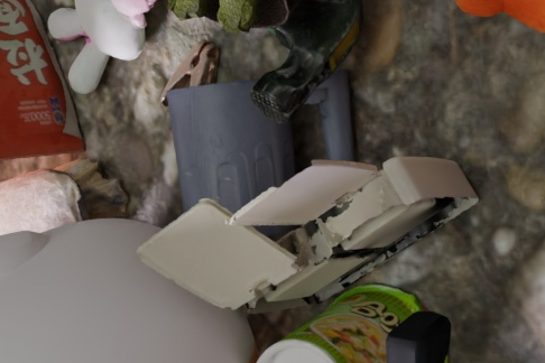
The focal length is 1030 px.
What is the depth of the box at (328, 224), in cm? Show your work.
Opposite edges: (163, 276), (464, 173)
Actual span ≈ 19.0 cm
Span in the image = sqrt((464 - 163)^2 + (276 - 173)^2) = 318 px
Distance from the camera = focal length * actual span / span in the image = 1030 * 19.0 / 318 = 61.5 cm
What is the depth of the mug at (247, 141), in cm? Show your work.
Opposite edges: (175, 152), (352, 134)
Actual span ≈ 12.1 cm
Span in the image = sqrt((352 - 175)^2 + (152 - 134)^2) = 178 px
Distance from the camera = focal length * actual span / span in the image = 1030 * 12.1 / 178 = 70.0 cm
